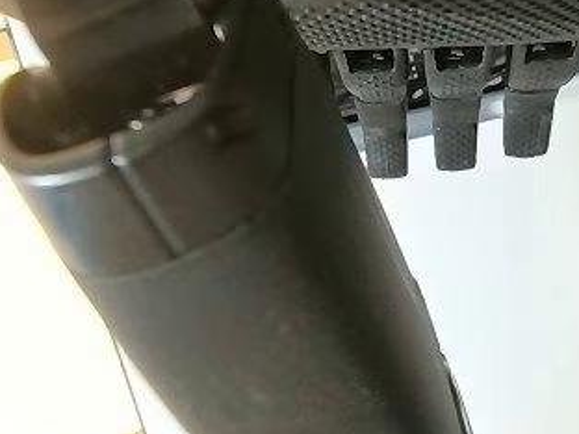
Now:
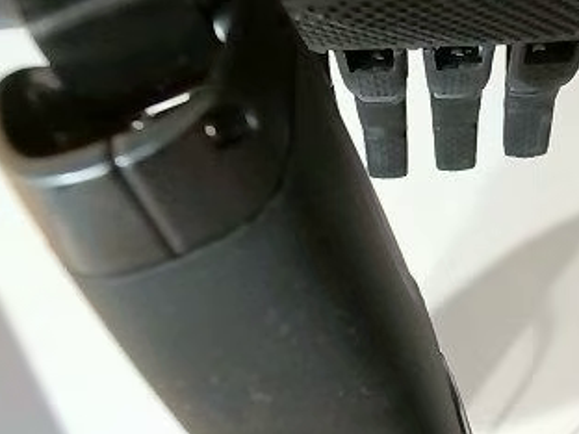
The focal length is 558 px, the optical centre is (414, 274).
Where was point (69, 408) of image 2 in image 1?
out of view
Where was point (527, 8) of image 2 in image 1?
on the gripper
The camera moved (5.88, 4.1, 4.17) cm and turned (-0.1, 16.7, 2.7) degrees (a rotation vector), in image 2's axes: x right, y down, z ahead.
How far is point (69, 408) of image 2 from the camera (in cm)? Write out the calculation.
In image 1: out of view, so can't triangulate
Depth ≈ 27.7 cm
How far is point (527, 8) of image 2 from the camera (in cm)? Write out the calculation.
In image 1: it moves with the camera, so can't triangulate
Depth ≈ 8.0 cm
